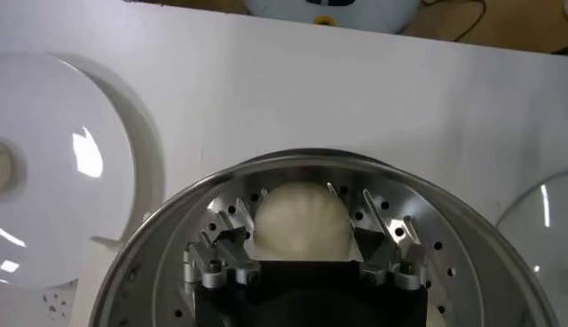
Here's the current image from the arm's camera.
How far away from the viewer does pixel (29, 179) sit? (Unit: millimeters) No need to be exact.
414 mm
Is the camera more than 200 mm away from pixel (56, 117)? True or false?
true
Please compute the straight-line distance between pixel (56, 117) and pixel (21, 77). (Unit: millimeters) No need to be exact.
68 mm
Quick one: depth of pixel (240, 160)? (Unit: millimeters) No need to be exact.
394 mm
Estimate depth: pixel (103, 138). (Unit: millimeters) No need to be exact.
393 mm
Let me know the depth of pixel (513, 85). (Unit: millimeters) No need to be exact.
362 mm
What's the range from the camera to pixel (548, 259)? (Unit: millimeters) No need to be exact.
373 mm
In this picture, how far from the camera is pixel (21, 77)? (Unit: millimeters) No need to be exact.
395 mm
